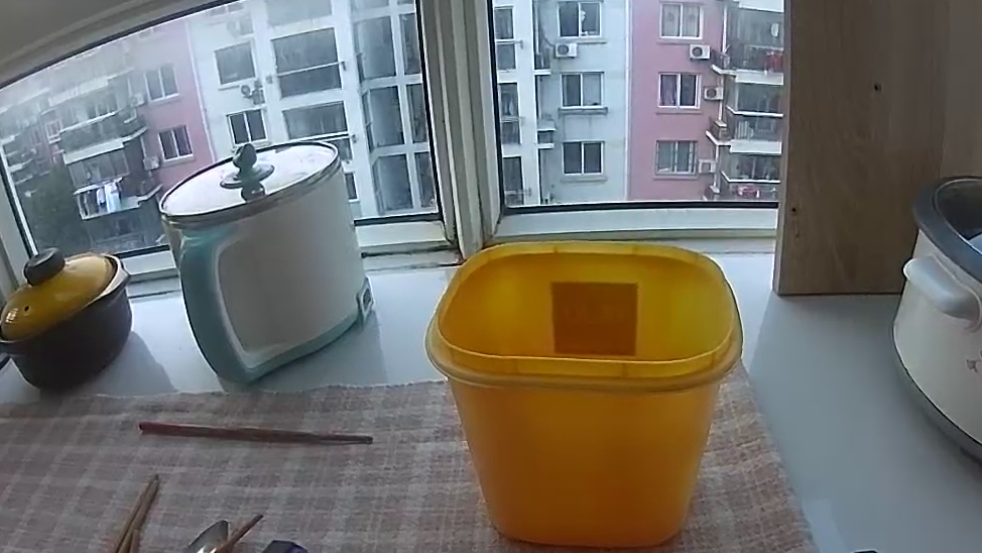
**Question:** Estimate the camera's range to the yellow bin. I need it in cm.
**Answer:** 29.4 centimeters

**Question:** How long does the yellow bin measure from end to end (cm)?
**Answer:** 16.9 centimeters

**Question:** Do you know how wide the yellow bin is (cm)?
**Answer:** 11.8 centimeters

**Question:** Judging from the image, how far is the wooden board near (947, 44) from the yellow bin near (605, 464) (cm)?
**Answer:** 51.9 centimeters

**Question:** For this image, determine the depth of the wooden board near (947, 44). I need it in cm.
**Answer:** 45.3 centimeters

